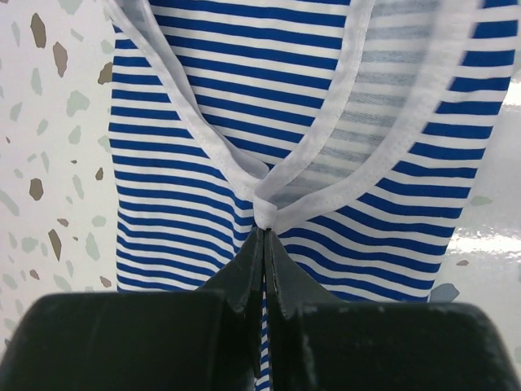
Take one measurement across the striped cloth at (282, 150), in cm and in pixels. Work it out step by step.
True size ≈ 20.0 cm
Edges: (112, 150), (483, 150)
Size in the image = 483 - 112 = 371 px
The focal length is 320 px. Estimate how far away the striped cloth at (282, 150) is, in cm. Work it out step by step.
Depth = focal length * true size / size in the image = 320 * 20.0 / 371 = 17.3 cm
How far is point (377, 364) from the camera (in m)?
0.03
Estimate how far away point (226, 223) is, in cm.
18.9
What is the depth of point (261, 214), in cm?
16.5
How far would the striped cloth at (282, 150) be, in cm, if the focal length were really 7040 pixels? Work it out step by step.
Depth = focal length * true size / size in the image = 7040 * 20.0 / 371 = 379.5 cm
